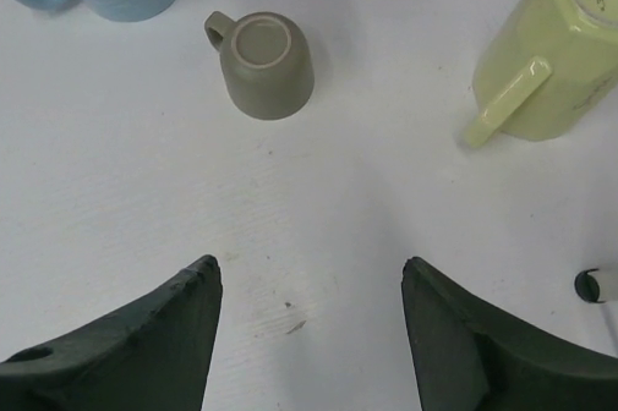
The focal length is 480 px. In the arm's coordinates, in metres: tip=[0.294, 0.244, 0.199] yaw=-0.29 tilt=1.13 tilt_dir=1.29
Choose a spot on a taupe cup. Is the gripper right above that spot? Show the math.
Taupe cup: at (263, 48)
Going straight down, the gripper lands at: (321, 301)
Error right in the picture ≈ -0.037 m
Error up in the picture ≈ 0.160 m
Picture right, in the arm's axes = (cos(yaw), sin(yaw)) = (cos(-0.29), sin(-0.29)) = (0.958, -0.286)
Picture up, in the arm's axes = (-sin(yaw), cos(yaw)) = (0.286, 0.958)
Move = error right * picture right + error up * picture up = -0.037 * (0.958, -0.286) + 0.160 * (0.286, 0.958) = (0.010, 0.164) m
Goal = tip + move = (0.294, 0.244) + (0.010, 0.164) = (0.304, 0.408) m
Distance to move = sqrt(0.010^2 + 0.164^2) = 0.164 m
Lined up (within 0.02 m)? 0.164 >= 0.02, so no
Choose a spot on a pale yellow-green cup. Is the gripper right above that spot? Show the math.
Pale yellow-green cup: at (585, 26)
Going straight down, the gripper lands at: (321, 301)
Error right in the picture ≈ 0.140 m
Error up in the picture ≈ 0.136 m
Picture right, in the arm's axes = (cos(yaw), sin(yaw)) = (cos(-0.29), sin(-0.29)) = (0.958, -0.286)
Picture up, in the arm's axes = (-sin(yaw), cos(yaw)) = (0.286, 0.958)
Move = error right * picture right + error up * picture up = 0.140 * (0.958, -0.286) + 0.136 * (0.286, 0.958) = (0.173, 0.090) m
Goal = tip + move = (0.294, 0.244) + (0.173, 0.090) = (0.467, 0.334) m
Distance to move = sqrt(0.173^2 + 0.090^2) = 0.195 m
Lined up (within 0.02 m)? 0.195 >= 0.02, so no
